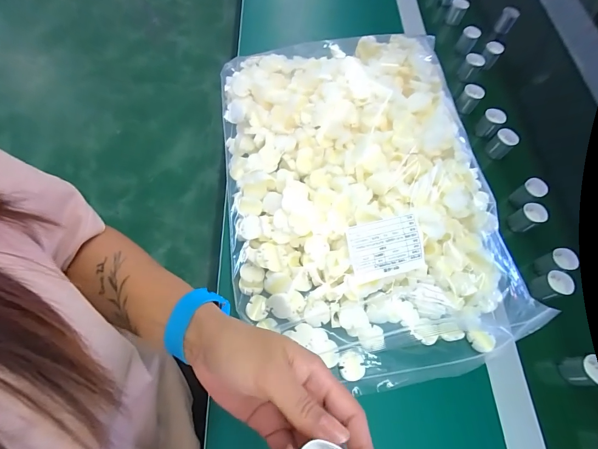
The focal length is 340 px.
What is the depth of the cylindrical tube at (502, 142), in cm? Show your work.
Edges: (513, 131), (488, 156)
Real size ≈ 5.5 cm
Size in the image = √((513 - 488)² + (156 - 131)²) = 35 px
Distance from the camera = focal length · real size / size in the image = 340 · 5.5 / 35 = 53.4 cm
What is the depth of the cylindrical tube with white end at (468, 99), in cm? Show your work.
Edges: (478, 85), (460, 113)
Real size ≈ 5.4 cm
Size in the image = √((478 - 460)² + (113 - 85)²) = 33 px
Distance from the camera = focal length · real size / size in the image = 340 · 5.4 / 33 = 55.6 cm
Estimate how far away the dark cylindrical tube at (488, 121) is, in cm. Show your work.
Edges: (475, 135), (503, 110)
Real size ≈ 5.7 cm
Size in the image = √((503 - 475)² + (135 - 110)²) = 38 px
Distance from the camera = focal length · real size / size in the image = 340 · 5.7 / 38 = 51.0 cm
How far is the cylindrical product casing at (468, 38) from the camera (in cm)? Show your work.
Edges: (475, 26), (459, 53)
Real size ≈ 5.7 cm
Size in the image = √((475 - 459)² + (53 - 26)²) = 31 px
Distance from the camera = focal length · real size / size in the image = 340 · 5.7 / 31 = 62.5 cm
